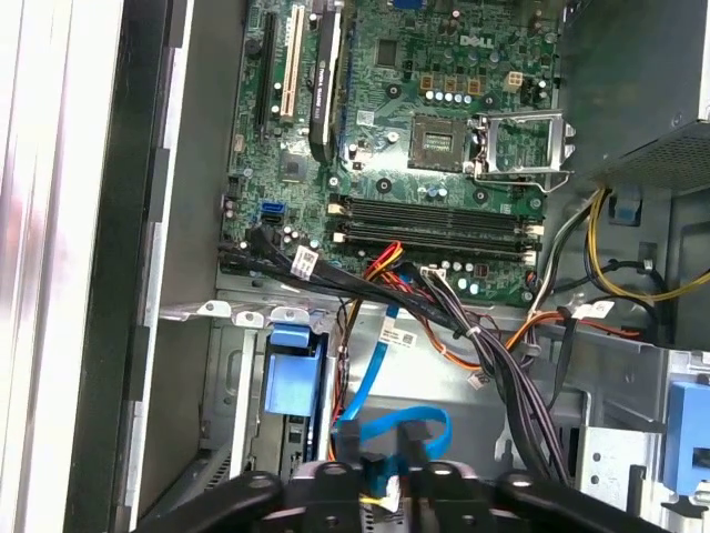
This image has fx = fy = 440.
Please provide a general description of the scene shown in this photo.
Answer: The photo shows the inside of an open computer case, with a circuit board at the top and bundles of cables running across the middle. Metal panels surround the components, and plastic brackets are visible on both the left and right sides. Part of a gripper enters the view from below.
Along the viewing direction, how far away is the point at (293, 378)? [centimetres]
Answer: ~19.9 cm
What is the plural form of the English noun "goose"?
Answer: Geese
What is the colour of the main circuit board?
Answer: Green
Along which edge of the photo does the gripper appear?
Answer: The bottom edge
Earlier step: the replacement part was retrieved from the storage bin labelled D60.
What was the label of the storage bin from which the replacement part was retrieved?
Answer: The storage bin was labelled D60.
